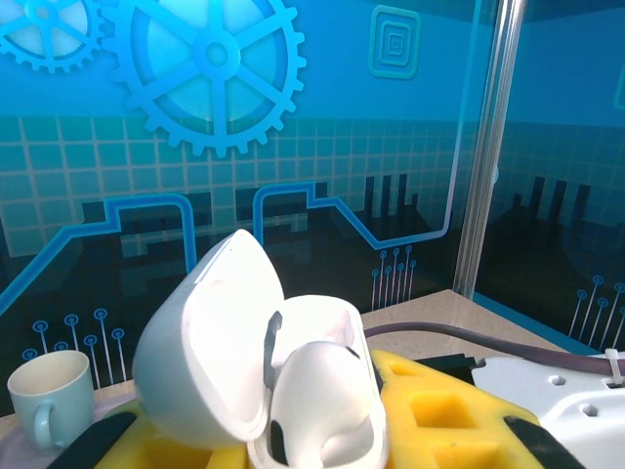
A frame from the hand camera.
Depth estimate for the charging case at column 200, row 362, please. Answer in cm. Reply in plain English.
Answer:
Estimated at 5.6 centimeters.
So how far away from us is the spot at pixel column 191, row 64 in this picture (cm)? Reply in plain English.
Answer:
Around 52.8 centimeters.
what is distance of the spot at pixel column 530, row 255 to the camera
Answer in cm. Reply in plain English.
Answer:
The camera is 81.8 centimeters from the spot at pixel column 530, row 255.
